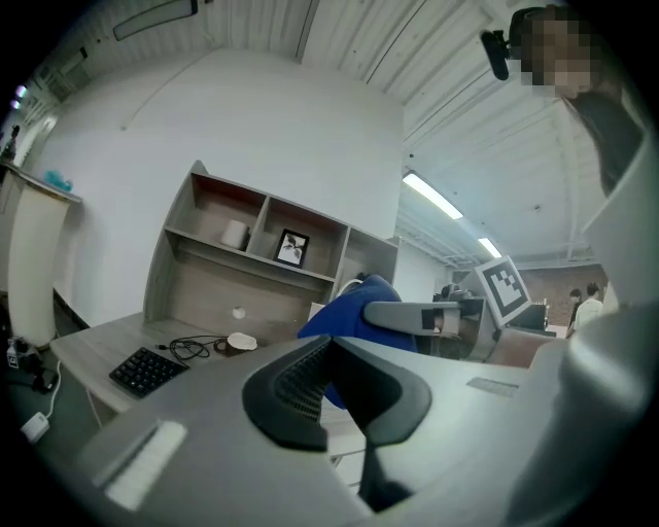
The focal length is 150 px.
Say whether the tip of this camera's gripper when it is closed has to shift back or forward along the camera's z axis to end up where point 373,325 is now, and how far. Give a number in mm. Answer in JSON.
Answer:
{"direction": "forward", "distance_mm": 54}

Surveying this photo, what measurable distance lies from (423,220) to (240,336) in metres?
3.746

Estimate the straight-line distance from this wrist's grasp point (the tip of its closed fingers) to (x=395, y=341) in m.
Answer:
0.086

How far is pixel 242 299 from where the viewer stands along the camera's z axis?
55.9 cm

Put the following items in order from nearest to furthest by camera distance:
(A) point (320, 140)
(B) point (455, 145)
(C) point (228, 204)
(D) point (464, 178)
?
(C) point (228, 204) < (A) point (320, 140) < (B) point (455, 145) < (D) point (464, 178)

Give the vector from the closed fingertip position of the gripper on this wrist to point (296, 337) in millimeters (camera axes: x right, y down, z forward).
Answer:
(-148, 268, 506)

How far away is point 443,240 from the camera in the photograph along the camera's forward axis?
11.430 feet

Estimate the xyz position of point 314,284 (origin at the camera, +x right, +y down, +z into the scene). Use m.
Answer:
(-0.060, 0.095, 0.640)

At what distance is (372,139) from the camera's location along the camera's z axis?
0.873 metres

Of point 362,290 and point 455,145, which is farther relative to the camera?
point 455,145

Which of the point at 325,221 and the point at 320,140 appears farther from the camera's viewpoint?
the point at 320,140

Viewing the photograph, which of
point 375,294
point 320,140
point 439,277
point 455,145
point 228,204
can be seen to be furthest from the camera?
point 439,277

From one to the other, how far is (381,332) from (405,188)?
2886 mm

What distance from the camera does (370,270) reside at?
0.753m

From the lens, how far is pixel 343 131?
2.625 ft

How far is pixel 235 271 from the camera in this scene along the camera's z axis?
55.3 cm

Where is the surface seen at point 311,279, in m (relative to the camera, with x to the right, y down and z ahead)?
(-0.072, 0.073, 0.635)

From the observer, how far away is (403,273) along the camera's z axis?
397.0 centimetres

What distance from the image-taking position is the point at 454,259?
4376 mm

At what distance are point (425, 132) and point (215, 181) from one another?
215.2 centimetres

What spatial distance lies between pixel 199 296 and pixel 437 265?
575.2 centimetres

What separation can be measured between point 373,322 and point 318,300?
20.35 inches

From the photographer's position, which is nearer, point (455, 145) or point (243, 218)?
point (243, 218)

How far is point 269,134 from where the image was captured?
2.138 feet

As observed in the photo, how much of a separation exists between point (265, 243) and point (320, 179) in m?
0.420

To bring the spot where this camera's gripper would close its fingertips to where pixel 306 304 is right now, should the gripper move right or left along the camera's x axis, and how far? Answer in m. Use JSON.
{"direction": "left", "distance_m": 0.104}

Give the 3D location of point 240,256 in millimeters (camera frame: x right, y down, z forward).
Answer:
(-337, -19, 545)
